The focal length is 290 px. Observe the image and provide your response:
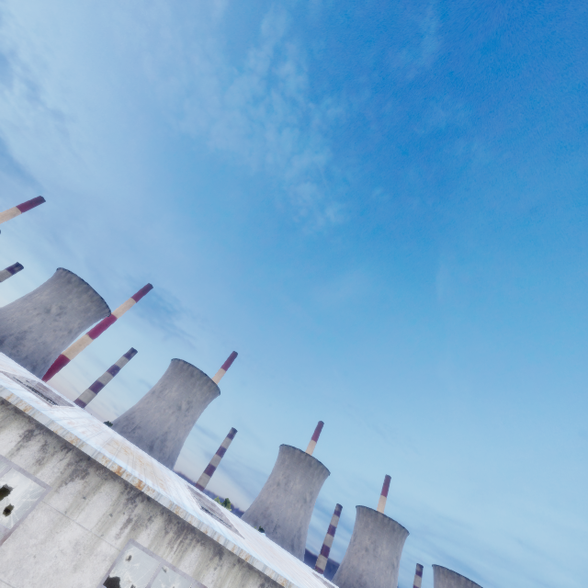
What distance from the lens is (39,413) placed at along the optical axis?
771 cm

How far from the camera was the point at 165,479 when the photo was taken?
11484 mm

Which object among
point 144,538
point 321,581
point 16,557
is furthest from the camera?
point 321,581

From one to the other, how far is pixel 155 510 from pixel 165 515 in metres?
0.34

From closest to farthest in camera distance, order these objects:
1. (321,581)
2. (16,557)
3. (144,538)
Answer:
(16,557) < (144,538) < (321,581)

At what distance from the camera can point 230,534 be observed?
31.6 ft

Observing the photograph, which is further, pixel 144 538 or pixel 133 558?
pixel 133 558

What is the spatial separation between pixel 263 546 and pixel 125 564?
1374 centimetres

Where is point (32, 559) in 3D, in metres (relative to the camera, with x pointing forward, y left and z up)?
(6.93, 6.16, -6.25)

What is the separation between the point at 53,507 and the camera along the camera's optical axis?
293 inches

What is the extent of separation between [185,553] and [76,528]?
2.93 metres

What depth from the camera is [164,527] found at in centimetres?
832

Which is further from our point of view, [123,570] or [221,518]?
[123,570]

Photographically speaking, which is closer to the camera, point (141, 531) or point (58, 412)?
point (141, 531)

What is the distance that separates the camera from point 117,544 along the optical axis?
772 cm

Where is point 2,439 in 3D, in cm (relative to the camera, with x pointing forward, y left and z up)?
(747, 741, -370)

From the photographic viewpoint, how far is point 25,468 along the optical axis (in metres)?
7.46

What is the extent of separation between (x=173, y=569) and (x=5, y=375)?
25.3 ft

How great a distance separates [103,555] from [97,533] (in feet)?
1.75

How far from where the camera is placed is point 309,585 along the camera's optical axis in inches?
417

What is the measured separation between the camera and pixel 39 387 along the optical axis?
12.8 metres

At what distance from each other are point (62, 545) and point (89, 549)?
62cm

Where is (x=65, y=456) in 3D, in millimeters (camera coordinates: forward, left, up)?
(7922, 6152, -4369)
